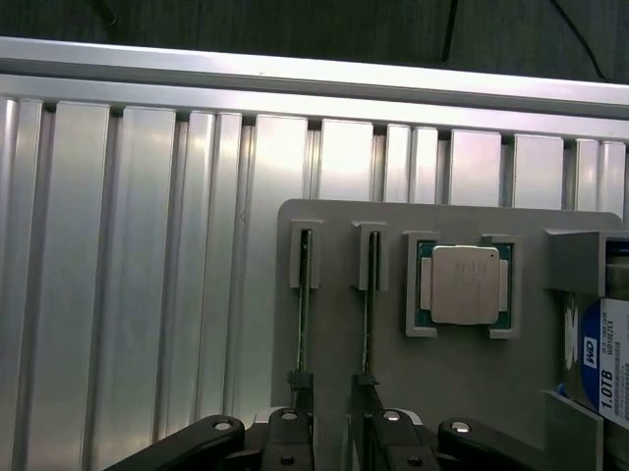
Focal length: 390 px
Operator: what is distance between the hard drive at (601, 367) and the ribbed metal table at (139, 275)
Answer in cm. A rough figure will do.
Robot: 25 centimetres
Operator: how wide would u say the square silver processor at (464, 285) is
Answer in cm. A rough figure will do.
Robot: 4 centimetres
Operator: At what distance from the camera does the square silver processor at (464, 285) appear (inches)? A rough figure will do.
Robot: 8 inches
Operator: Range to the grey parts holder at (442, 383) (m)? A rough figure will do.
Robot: 0.22 metres
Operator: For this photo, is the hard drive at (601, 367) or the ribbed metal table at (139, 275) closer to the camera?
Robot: the hard drive
